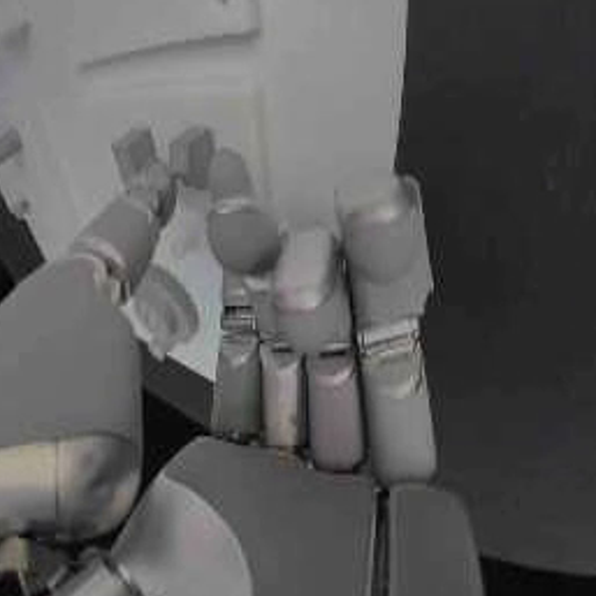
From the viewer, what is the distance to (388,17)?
84 mm

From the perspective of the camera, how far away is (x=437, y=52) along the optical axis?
86 mm

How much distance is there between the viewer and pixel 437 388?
18.2cm

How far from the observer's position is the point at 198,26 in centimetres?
9.3

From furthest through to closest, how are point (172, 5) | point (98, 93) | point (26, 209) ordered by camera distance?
point (26, 209) > point (98, 93) > point (172, 5)

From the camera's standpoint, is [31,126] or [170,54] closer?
[170,54]

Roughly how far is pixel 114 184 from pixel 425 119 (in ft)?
0.556

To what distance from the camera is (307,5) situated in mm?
88

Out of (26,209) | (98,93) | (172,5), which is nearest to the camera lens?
(172,5)

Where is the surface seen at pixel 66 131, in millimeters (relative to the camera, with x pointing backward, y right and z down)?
(-154, -149, -89)

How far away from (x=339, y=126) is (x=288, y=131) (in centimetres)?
2.1

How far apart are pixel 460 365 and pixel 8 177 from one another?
38.6 cm

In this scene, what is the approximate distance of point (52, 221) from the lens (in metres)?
0.224

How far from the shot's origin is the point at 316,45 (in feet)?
0.312

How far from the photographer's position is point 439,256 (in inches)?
5.17

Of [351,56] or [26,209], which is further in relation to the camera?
[26,209]

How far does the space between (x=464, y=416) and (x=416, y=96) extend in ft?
0.515

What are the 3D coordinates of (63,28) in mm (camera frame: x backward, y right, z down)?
(-108, -118, -117)

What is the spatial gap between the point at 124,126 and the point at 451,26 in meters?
0.147

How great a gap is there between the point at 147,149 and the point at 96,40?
0.052 meters

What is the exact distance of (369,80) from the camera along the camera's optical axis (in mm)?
98

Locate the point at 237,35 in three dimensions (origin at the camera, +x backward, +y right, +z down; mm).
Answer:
(-99, -19, -78)

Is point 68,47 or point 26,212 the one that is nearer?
point 68,47
